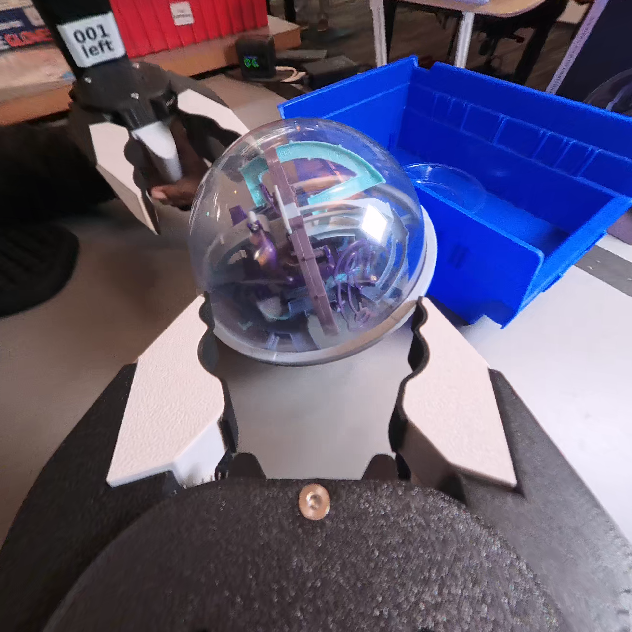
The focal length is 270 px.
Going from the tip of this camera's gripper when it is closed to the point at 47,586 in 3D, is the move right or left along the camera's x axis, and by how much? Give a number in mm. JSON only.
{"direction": "left", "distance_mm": 43}

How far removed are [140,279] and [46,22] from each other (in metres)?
0.195

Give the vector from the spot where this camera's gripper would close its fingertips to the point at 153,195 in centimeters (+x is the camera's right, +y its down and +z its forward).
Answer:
(-15.3, -9.8, 9.6)

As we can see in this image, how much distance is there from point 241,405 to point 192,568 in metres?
0.180

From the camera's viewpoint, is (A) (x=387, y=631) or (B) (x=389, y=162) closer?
(A) (x=387, y=631)

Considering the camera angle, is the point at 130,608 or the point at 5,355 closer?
the point at 130,608

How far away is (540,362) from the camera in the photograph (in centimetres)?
22.3

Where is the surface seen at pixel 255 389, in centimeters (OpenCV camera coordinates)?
(-5.0, 6.1, 22.0)

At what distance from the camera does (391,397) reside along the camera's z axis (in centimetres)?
21.3

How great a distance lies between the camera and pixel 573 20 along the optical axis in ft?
8.176

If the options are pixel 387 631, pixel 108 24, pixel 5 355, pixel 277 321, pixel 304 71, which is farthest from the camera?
pixel 304 71

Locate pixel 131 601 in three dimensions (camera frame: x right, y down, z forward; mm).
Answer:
(-27, 42, 39)

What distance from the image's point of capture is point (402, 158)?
393 millimetres

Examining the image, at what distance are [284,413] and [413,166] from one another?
1.120 ft

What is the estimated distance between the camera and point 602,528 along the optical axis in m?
0.050

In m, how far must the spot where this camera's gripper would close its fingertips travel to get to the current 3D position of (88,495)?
0.120

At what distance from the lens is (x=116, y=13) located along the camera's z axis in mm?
519

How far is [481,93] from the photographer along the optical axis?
0.982 feet

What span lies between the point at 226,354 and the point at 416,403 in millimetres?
198

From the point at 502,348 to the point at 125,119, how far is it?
1.195 ft

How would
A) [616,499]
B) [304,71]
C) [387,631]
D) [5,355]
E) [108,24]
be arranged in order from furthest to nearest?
1. [304,71]
2. [5,355]
3. [108,24]
4. [616,499]
5. [387,631]

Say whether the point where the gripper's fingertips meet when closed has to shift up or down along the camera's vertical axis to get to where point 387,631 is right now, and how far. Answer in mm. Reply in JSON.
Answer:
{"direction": "down", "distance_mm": 58}

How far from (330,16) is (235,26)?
435.6 cm

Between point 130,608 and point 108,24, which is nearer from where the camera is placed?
point 130,608

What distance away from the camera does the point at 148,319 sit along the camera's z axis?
26.2 cm

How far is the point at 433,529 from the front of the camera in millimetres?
46

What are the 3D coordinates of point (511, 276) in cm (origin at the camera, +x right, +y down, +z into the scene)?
(13.0, -2.7, 17.7)
